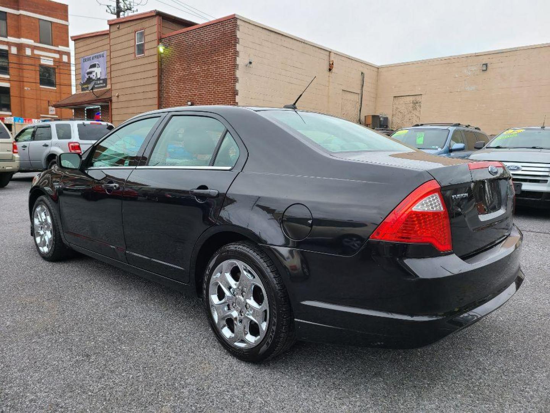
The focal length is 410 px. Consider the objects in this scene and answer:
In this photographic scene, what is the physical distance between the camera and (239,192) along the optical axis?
96.0 inches

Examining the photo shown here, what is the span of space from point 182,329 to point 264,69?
43.3 ft

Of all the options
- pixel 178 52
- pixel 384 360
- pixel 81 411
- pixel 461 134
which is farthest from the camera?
pixel 178 52

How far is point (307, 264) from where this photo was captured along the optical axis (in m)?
2.11

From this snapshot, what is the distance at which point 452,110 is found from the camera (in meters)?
18.4

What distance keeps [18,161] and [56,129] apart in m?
1.29

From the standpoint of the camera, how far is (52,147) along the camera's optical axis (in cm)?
1123

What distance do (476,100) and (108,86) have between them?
55.9ft

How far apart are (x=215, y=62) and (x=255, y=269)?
13361 mm

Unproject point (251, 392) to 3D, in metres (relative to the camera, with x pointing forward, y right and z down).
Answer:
(2.18, -0.12, 0.99)

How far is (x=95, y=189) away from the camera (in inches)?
138

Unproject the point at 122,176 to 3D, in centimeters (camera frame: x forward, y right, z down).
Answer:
(327, -121, -24)

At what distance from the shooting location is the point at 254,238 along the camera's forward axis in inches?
90.6

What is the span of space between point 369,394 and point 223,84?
13330mm

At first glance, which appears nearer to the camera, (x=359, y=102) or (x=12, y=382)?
(x=12, y=382)

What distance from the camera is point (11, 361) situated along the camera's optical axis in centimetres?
242

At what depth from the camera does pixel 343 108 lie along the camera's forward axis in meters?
19.0

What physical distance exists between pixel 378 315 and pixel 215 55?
45.6ft

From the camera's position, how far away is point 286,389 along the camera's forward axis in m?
2.20

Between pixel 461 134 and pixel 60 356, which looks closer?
pixel 60 356

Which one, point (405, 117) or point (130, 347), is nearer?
point (130, 347)

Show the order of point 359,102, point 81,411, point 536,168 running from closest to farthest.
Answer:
point 81,411 → point 536,168 → point 359,102

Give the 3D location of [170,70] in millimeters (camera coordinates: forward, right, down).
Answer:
(16156, -4113, -5346)
